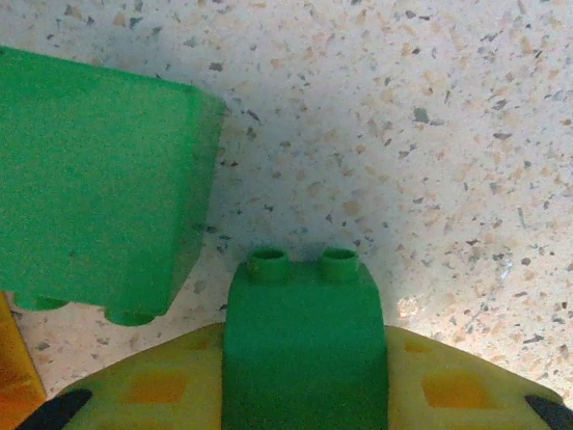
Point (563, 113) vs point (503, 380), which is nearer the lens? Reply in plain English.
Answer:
From the camera's viewpoint, the closer of point (563, 113) and point (503, 380) is point (503, 380).
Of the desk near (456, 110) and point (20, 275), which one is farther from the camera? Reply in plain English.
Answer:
In terms of distance to the camera, between point (20, 275) and the desk near (456, 110) the larger belongs to the desk near (456, 110).
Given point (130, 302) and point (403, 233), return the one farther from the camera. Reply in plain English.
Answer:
Of point (130, 302) and point (403, 233), the more remote from the camera is point (403, 233).
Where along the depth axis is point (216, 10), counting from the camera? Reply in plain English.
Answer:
Point (216, 10) sits 8.8 cm from the camera.
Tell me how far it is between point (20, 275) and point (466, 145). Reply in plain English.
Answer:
Going straight from point (20, 275) to point (466, 145) covers 9.5 cm.
